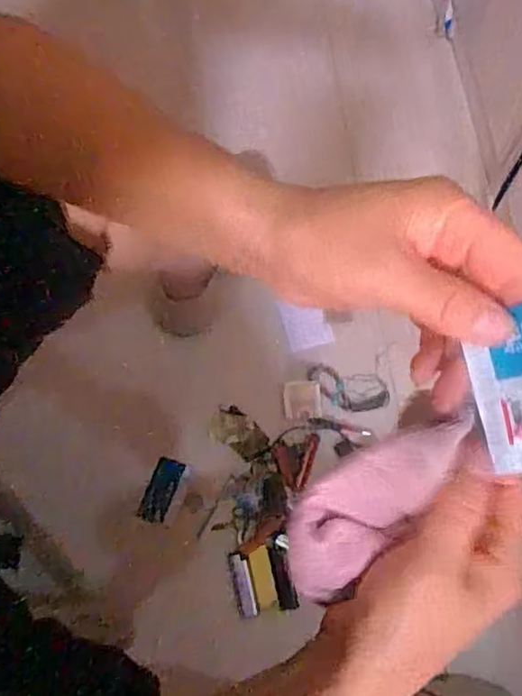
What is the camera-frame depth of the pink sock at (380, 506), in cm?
25.4
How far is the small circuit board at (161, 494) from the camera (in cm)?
79.6
